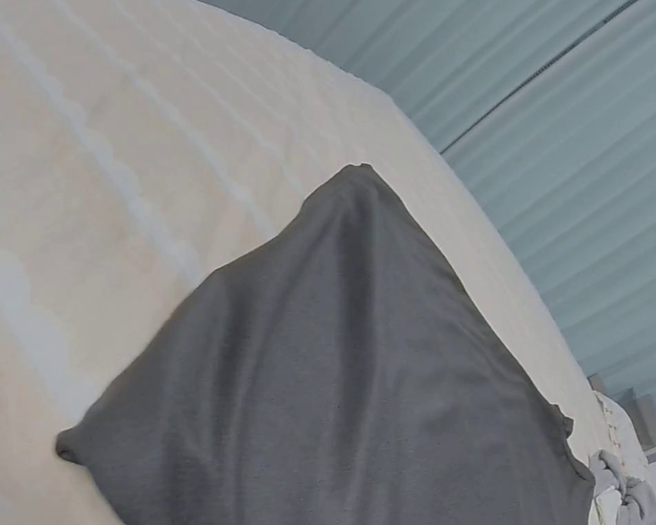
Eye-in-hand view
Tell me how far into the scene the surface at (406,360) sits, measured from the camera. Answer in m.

0.247

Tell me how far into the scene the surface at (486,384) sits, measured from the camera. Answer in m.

0.335

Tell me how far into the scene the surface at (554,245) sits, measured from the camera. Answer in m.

1.504

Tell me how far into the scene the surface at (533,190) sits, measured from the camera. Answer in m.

1.472

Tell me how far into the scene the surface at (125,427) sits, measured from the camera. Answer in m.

0.097

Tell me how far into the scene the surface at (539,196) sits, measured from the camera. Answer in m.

1.468

